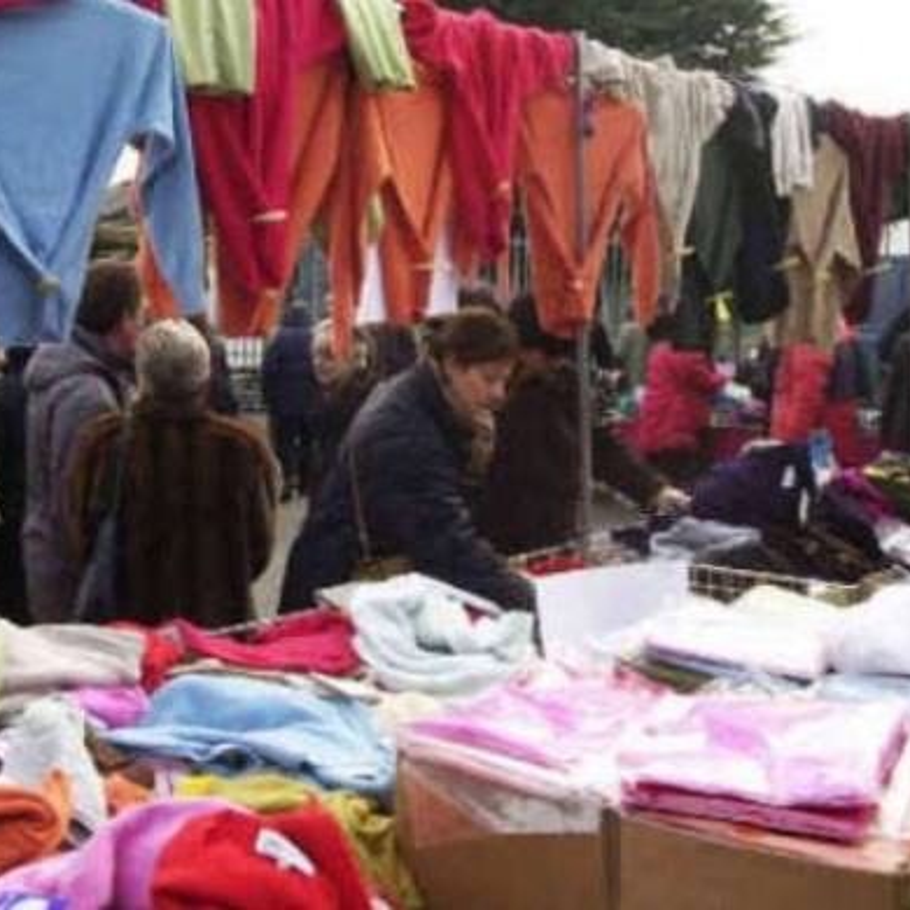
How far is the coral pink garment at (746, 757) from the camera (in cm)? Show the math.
Edge pixels: (629, 741), (892, 768)
Physical size ≈ 32.7 cm
Size in the image = √((892 − 629)² + (768 − 741)²) = 264 px
Focal length ≈ 1470 px
Depth = focal length × physical size / size in the image = 1470 × 32.7 / 264 = 182.1 cm
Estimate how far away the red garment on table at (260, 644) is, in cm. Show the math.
Edge pixels: (182, 644), (354, 644)
Physical size ≈ 33.5 cm
Size in the image = 354 − 182 = 172 px
Depth = focal length × physical size / size in the image = 1470 × 33.5 / 172 = 286.3 cm
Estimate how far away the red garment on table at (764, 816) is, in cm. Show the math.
Edge pixels: (622, 801), (872, 826)
Physical size ≈ 28.8 cm
Size in the image = √((872 − 622)² + (826 − 801)²) = 251 px
Depth = focal length × physical size / size in the image = 1470 × 28.8 / 251 = 168.7 cm
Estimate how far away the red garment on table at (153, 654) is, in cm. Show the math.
Edge pixels: (110, 627), (176, 627)
Physical size ≈ 12.0 cm
Size in the image = 176 − 110 = 66 px
Depth = focal length × physical size / size in the image = 1470 × 12.0 / 66 = 267.3 cm
